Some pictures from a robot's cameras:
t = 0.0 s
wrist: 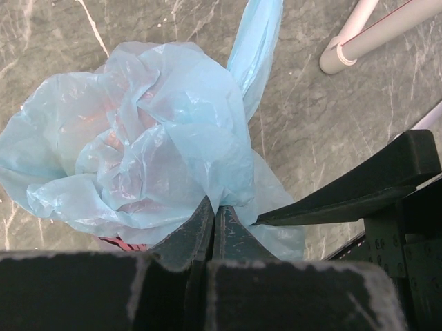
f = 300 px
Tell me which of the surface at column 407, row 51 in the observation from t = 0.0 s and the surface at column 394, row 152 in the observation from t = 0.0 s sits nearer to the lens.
Measured from the camera, the closer of the surface at column 407, row 51 in the observation from t = 0.0 s and the surface at column 394, row 152 in the observation from t = 0.0 s is the surface at column 394, row 152 in the observation from t = 0.0 s.
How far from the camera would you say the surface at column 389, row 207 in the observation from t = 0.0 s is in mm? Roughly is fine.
The surface at column 389, row 207 in the observation from t = 0.0 s appears at a camera distance of 166mm.
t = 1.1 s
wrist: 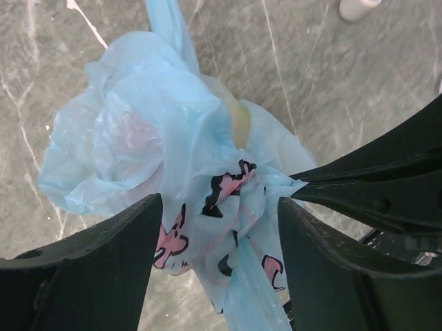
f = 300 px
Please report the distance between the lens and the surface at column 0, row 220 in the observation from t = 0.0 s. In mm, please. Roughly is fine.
The z-distance from the camera to the surface at column 0, row 220 in the observation from t = 0.0 s is 296mm.
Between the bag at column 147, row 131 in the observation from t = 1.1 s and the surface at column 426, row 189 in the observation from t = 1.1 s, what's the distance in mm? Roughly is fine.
Measured point to point, the bag at column 147, row 131 in the observation from t = 1.1 s and the surface at column 426, row 189 in the observation from t = 1.1 s are 137mm apart.
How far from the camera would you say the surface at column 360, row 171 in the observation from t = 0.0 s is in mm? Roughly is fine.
From the lens, the surface at column 360, row 171 in the observation from t = 0.0 s is about 150mm away.
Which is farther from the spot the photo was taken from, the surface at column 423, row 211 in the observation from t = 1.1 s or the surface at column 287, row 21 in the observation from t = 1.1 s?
Between the surface at column 423, row 211 in the observation from t = 1.1 s and the surface at column 287, row 21 in the observation from t = 1.1 s, the one lying at greater depth is the surface at column 287, row 21 in the observation from t = 1.1 s.
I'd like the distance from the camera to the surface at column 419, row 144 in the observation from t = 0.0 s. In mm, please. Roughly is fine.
Seen from the camera, the surface at column 419, row 144 in the observation from t = 0.0 s lies at a depth of 120mm.
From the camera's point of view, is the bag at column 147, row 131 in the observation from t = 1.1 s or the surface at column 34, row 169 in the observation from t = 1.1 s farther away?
Looking at the surface at column 34, row 169 in the observation from t = 1.1 s and the bag at column 147, row 131 in the observation from t = 1.1 s, the one further back is the surface at column 34, row 169 in the observation from t = 1.1 s.
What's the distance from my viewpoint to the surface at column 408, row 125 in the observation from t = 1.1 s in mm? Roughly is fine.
Relative to the camera, the surface at column 408, row 125 in the observation from t = 1.1 s sits at a depth of 128mm.
